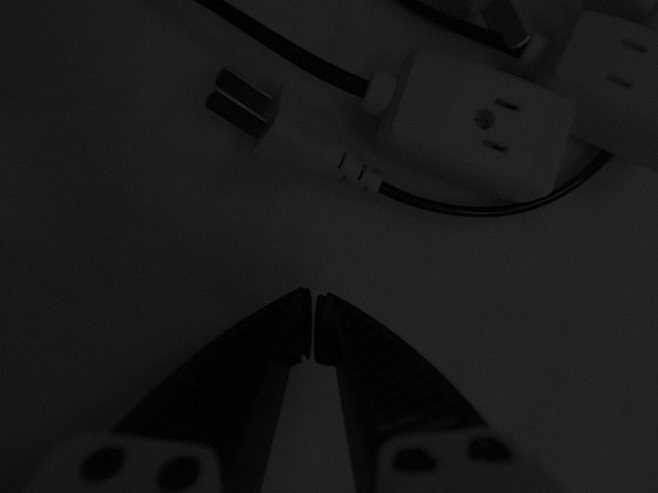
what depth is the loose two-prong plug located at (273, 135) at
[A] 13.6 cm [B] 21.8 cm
A
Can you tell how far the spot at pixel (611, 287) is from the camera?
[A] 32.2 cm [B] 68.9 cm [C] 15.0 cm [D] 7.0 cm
C
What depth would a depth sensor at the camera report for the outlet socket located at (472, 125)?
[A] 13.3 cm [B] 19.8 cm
A
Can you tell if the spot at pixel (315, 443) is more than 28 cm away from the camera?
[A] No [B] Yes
A
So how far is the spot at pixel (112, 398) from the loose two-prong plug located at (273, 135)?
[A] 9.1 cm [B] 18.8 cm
A
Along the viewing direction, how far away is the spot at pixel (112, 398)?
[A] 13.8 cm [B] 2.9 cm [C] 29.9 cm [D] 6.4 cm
A
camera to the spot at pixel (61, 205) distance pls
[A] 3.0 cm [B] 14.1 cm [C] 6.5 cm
B
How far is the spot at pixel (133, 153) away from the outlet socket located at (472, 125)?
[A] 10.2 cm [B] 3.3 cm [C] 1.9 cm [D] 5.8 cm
A
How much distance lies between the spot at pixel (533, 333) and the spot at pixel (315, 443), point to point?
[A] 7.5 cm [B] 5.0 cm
A
